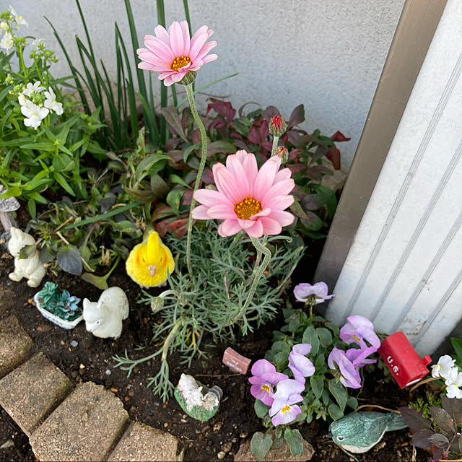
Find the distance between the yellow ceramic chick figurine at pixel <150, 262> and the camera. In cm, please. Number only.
59.5
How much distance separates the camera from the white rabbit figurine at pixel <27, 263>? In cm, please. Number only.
63.4
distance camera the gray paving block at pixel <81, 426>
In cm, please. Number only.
58.7
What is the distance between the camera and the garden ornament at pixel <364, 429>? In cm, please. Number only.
56.8
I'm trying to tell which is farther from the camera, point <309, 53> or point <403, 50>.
point <309, 53>
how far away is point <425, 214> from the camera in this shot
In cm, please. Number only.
53.3
